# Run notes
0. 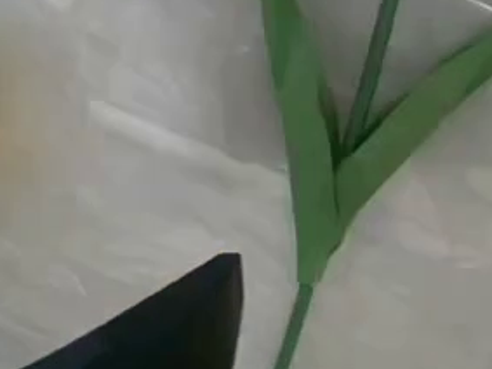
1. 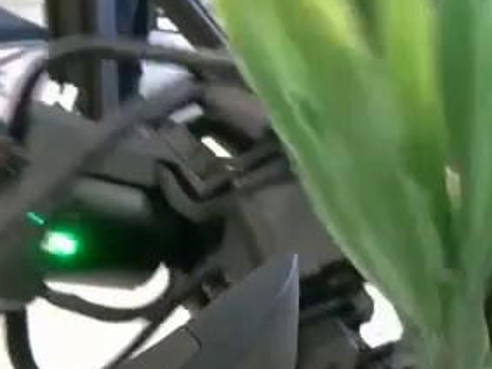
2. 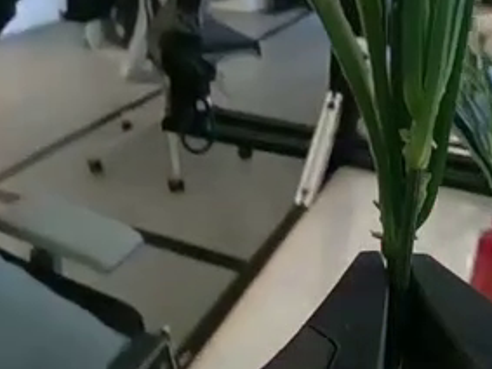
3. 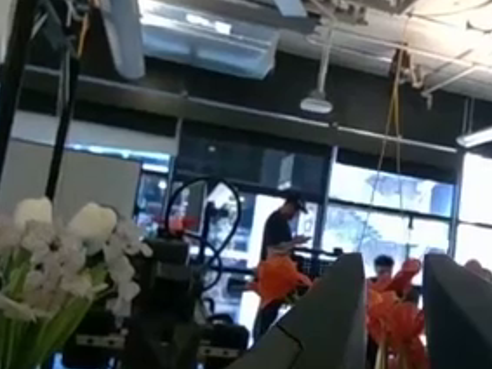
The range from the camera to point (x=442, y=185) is 173.0 inches.
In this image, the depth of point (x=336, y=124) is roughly 175.8 inches.
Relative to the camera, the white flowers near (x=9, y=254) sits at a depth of 18.3 inches.
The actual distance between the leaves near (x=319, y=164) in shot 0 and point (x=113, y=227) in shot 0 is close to 2.9 inches.
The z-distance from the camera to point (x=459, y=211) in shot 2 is 26.0 inches.
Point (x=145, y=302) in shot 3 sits 24.5 inches from the camera.
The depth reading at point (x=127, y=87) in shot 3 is 176.4 inches.
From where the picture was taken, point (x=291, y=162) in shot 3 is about 175.3 inches away.
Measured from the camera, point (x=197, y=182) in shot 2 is 91.9 inches away.
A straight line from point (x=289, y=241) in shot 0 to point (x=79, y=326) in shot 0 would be 3.3 inches long.
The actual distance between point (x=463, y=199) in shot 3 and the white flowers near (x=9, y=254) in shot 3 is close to 171.1 inches.
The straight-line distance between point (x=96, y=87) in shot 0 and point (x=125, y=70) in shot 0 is 0.4 inches.
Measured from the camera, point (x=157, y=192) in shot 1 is 8.7 inches away.
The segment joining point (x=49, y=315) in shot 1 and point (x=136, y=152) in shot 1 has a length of 7.7 inches.
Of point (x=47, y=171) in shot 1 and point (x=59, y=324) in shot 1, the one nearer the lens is point (x=47, y=171) in shot 1.
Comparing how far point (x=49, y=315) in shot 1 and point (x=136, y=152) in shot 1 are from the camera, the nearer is point (x=136, y=152) in shot 1.
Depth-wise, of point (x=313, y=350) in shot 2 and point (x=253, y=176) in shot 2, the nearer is point (x=313, y=350) in shot 2.
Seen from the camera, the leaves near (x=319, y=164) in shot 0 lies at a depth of 6.7 inches.
